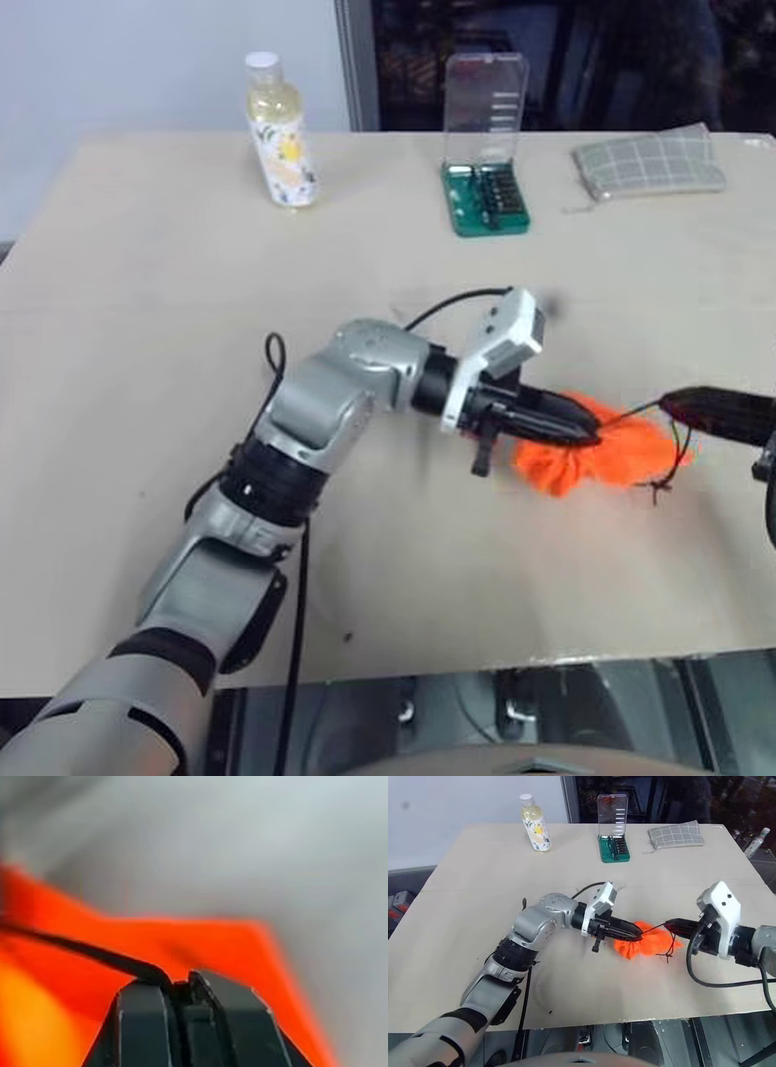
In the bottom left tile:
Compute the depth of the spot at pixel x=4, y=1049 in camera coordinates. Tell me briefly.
Somewhere near 5.2 inches.
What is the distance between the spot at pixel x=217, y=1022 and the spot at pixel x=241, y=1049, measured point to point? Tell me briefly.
I get 0.3 inches.
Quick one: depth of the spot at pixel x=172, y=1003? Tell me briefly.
It's about 3.2 inches away.
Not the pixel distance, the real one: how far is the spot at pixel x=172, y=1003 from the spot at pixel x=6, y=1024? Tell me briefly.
It's about 2.7 inches.
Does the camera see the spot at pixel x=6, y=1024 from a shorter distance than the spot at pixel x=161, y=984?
No
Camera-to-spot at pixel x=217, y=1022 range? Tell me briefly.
It's 3.0 inches away.
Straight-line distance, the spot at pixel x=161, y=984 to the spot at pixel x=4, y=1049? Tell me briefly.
Best guess: 2.5 inches.
